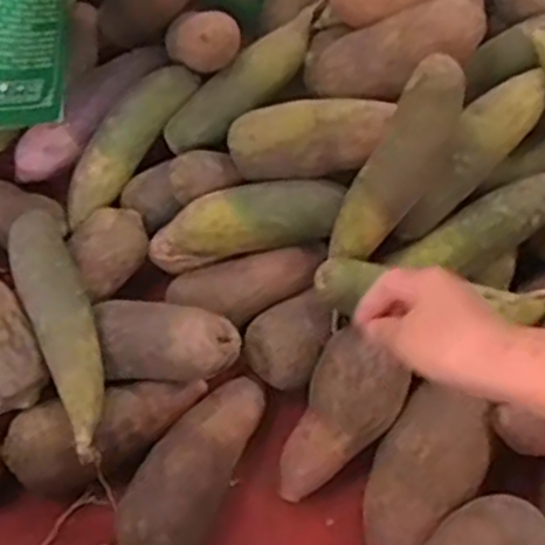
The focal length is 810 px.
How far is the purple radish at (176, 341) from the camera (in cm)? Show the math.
Endpoints: (100, 340), (241, 342)
Actual size ≈ 12.3 cm
Size in pixels = √((241 - 100)² + (342 - 340)²) = 141 px
Distance = focal length × actual size / size in pixels = 810 × 12.3 / 141 = 70.7 cm
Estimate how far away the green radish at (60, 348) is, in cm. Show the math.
Endpoints: (12, 222), (99, 460)
Actual size ≈ 22.0 cm
Size in pixels = √((99 - 12)² + (460 - 222)²) = 253 px
Distance = focal length × actual size / size in pixels = 810 × 22.0 / 253 = 70.4 cm
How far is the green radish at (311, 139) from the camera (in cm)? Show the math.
Endpoints: (227, 142), (382, 135)
Actual size ≈ 13.9 cm
Size in pixels = √((382 - 227)² + (142 - 135)²) = 155 px
Distance = focal length × actual size / size in pixels = 810 × 13.9 / 155 = 72.6 cm
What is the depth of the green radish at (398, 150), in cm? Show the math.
Endpoints: (454, 59), (346, 257)
Actual size ≈ 18.8 cm
Size in pixels = √((454 - 346)² + (257 - 59)²) = 226 px
Distance = focal length × actual size / size in pixels = 810 × 18.8 / 226 = 67.4 cm
